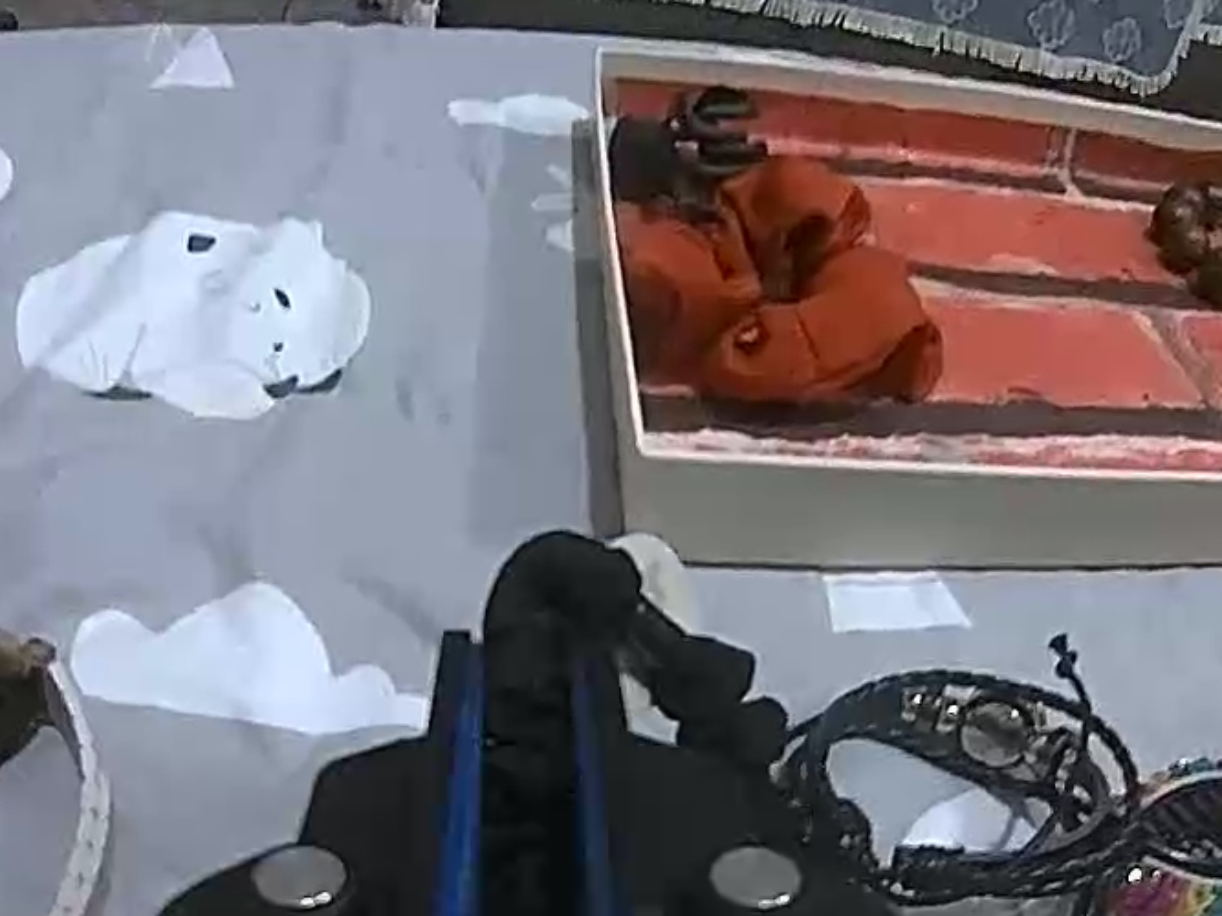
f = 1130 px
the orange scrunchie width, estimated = 7.8 centimetres.
